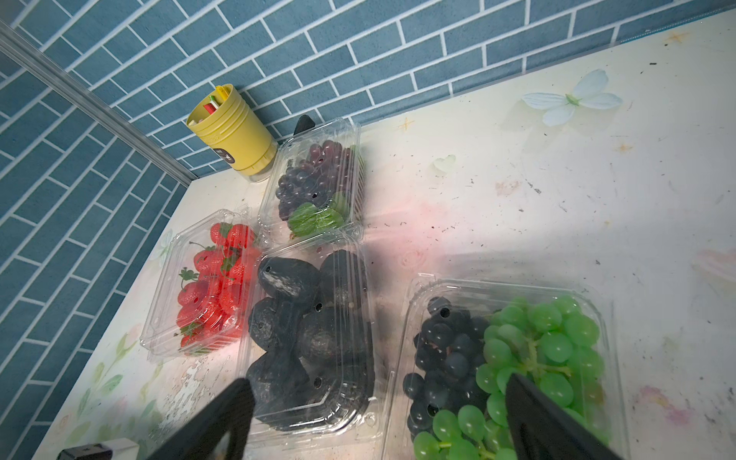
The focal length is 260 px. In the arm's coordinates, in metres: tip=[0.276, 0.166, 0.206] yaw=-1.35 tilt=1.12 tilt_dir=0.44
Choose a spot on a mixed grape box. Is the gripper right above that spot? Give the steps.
Mixed grape box: pixel (484, 331)
Spot straight below the gripper: (444, 410)
Error right in the picture ≈ 0.039 m
Error up in the picture ≈ 0.051 m
Picture right, in the arm's axes = (cos(yaw), sin(yaw)) = (cos(-1.35), sin(-1.35)) = (0.219, -0.976)
Picture up, in the arm's axes = (-sin(yaw), cos(yaw)) = (0.976, 0.219)
Move = error right × picture right + error up × picture up = 0.039 × (0.219, -0.976) + 0.051 × (0.976, 0.219) = (0.058, -0.027) m
Target = tip + move = (0.276, 0.166) + (0.058, -0.027) = (0.334, 0.139) m
Distance to move = √(0.058² + (-0.027)²) = 0.064 m
Lined up (within 0.02 m)? 0.064 ≥ 0.02, so no
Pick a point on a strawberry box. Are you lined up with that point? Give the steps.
Strawberry box: pixel (195, 321)
Spot straight below the gripper: (444, 410)
Error right in the picture ≈ -0.324 m
Error up in the picture ≈ 0.099 m
Picture right, in the arm's axes = (cos(yaw), sin(yaw)) = (cos(-1.35), sin(-1.35)) = (0.219, -0.976)
Picture up, in the arm's axes = (-sin(yaw), cos(yaw)) = (0.976, 0.219)
Move = error right × picture right + error up × picture up = -0.324 × (0.219, -0.976) + 0.099 × (0.976, 0.219) = (0.026, 0.338) m
Target = tip + move = (0.276, 0.166) + (0.026, 0.338) = (0.302, 0.504) m
Distance to move = √(0.026² + 0.338²) = 0.339 m
Lined up (within 0.02 m)? 0.339 ≥ 0.02, so no
